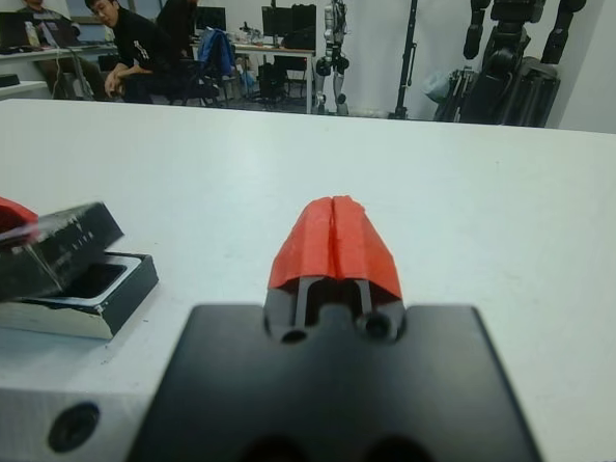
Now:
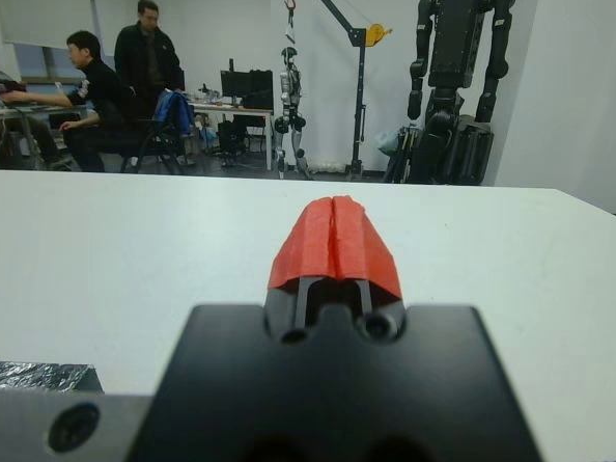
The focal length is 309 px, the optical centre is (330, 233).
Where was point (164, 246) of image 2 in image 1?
[210, 170]
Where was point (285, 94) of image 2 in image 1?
[329, 32]
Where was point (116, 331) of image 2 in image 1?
[171, 235]
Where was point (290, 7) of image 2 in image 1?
out of view
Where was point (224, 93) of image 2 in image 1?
[265, 33]
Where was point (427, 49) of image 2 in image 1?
out of view
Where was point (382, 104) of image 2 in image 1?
[434, 43]
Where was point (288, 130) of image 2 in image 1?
[330, 72]
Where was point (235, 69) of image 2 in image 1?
[277, 4]
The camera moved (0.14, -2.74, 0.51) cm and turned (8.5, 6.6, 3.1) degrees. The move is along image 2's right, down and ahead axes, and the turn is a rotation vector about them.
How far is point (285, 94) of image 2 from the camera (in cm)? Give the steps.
Same point in image 1: (329, 32)
Lens distortion: small
With the camera's turn undone = (329, 32) rotated by (-8.5, -6.6, -3.1) degrees = (286, 92)
Shift in y = 92 - 94 = -2 px, too small to triangulate
Depth: about 253.7 cm
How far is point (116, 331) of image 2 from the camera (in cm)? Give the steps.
Same point in image 1: (171, 235)
Lens distortion: small
With the camera's turn undone = (171, 235) rotated by (-8.5, -6.6, -3.1) degrees = (122, 293)
Shift in y = 293 - 331 = -38 px
Pixels from centre = 293 - 233 = 60 px
Depth = (focal length * move down - pixels from centre * move ahead) / shift = (309 * (-2.74) - 60 * 0.51) / (-38) = (-846.66 - 30.6) / (-38) = -877.26 / (-38) = 23.1 cm
